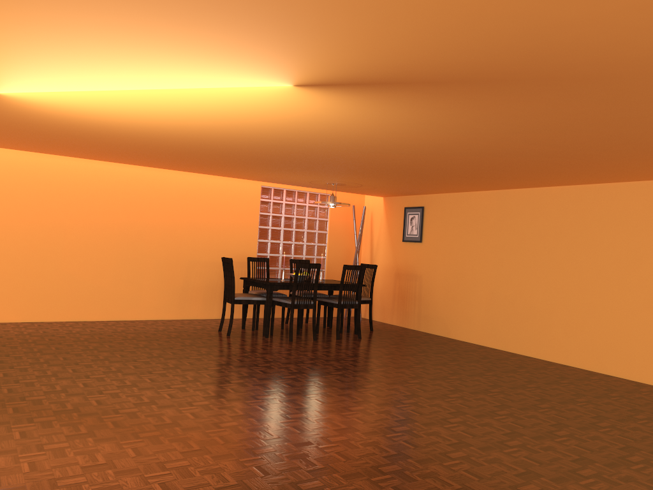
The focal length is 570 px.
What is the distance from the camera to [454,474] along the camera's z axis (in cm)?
252

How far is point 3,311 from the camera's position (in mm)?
5760

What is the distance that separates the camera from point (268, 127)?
3.61 metres

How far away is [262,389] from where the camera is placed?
3775 mm

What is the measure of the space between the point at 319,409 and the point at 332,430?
0.37 metres

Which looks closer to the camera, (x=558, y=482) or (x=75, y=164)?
(x=558, y=482)

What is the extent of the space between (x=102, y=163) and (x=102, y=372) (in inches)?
120

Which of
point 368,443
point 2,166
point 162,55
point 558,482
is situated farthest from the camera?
point 2,166

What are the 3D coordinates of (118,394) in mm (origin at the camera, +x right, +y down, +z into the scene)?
(-1267, 910, 3440)

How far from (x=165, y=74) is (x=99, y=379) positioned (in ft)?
7.18

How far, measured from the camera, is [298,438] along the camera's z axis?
286 cm

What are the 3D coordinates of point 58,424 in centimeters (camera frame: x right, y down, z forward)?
(-134, 90, 284)

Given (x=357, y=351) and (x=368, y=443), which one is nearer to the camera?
(x=368, y=443)

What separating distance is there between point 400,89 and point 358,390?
217 cm

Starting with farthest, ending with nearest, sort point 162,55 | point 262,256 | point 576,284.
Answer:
point 262,256 > point 576,284 > point 162,55

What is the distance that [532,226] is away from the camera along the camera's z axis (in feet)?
19.0

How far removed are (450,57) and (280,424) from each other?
2.05 metres

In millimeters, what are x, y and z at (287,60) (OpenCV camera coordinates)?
(-155, -742, 2272)

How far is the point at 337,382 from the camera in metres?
4.11

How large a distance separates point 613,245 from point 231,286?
3.65 meters

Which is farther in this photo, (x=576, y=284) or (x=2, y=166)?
(x=2, y=166)

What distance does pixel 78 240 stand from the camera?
6.13 meters

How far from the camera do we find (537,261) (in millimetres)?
5704
